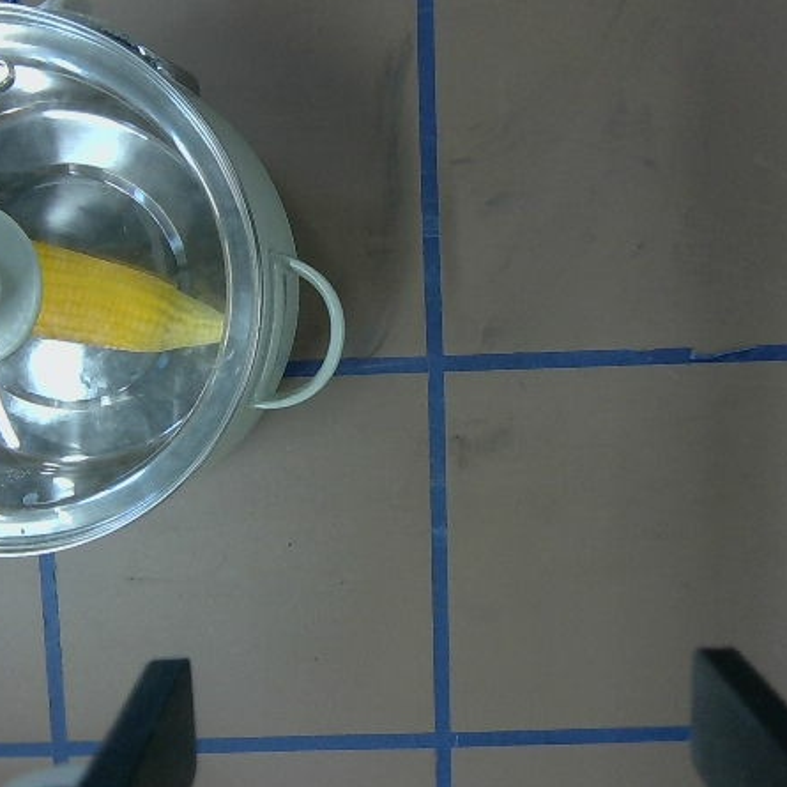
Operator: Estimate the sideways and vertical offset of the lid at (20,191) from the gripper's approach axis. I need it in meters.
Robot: left: 0.182, then up: 0.121
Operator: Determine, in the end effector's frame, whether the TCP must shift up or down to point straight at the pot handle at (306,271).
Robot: up
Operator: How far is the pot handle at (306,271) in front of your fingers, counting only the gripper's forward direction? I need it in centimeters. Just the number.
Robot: 24.4
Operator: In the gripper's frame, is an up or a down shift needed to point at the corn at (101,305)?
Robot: up
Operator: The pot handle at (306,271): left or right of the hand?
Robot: left
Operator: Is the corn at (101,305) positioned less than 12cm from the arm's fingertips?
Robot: No.
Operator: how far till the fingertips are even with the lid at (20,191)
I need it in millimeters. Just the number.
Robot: 242
